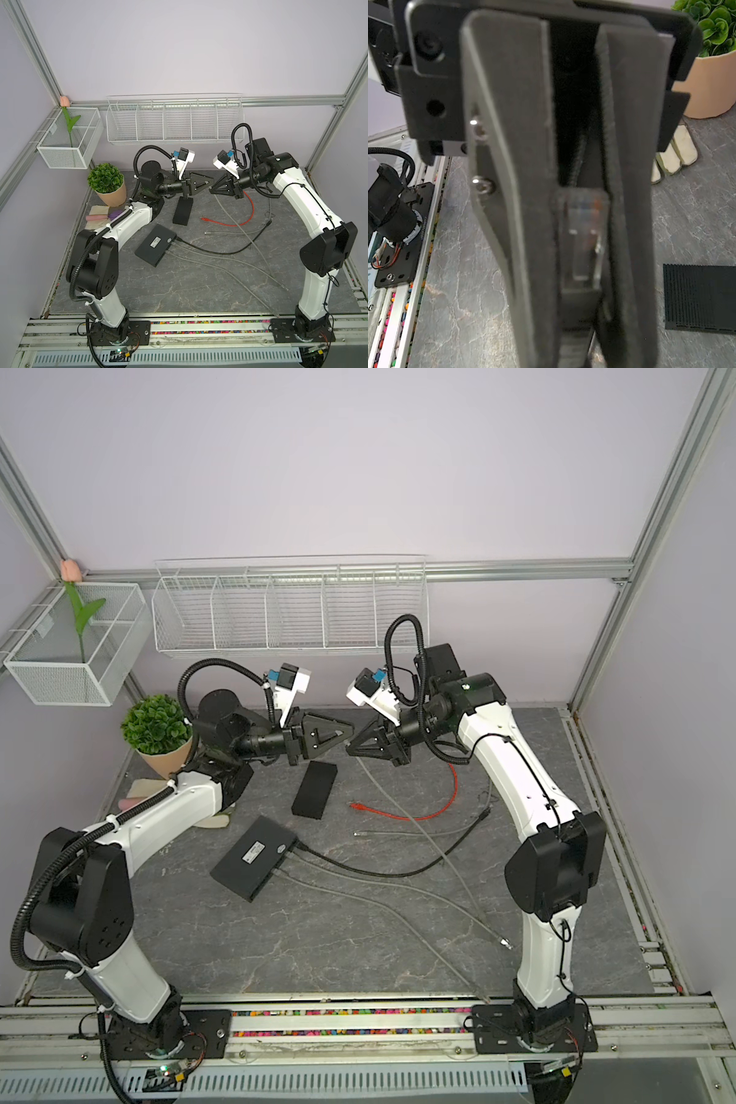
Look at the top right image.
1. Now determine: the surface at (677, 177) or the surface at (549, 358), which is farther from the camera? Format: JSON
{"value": "surface at (677, 177)"}
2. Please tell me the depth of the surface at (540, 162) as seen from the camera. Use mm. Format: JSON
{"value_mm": 67}
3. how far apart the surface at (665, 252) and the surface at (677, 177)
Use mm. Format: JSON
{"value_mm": 122}
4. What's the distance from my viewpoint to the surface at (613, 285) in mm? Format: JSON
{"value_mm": 64}
